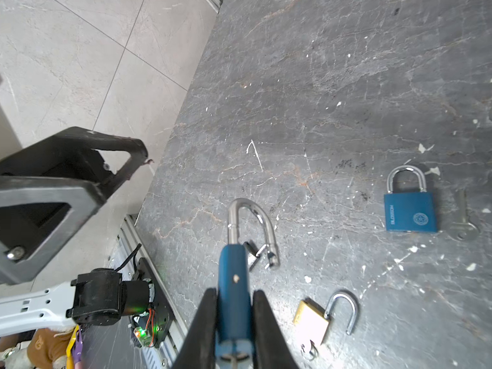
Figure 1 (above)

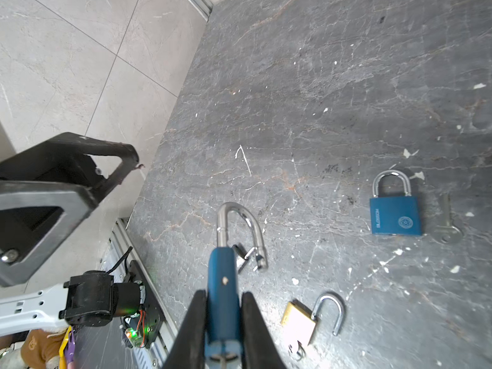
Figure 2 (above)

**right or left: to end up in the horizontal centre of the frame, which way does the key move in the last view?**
left

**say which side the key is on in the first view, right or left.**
right

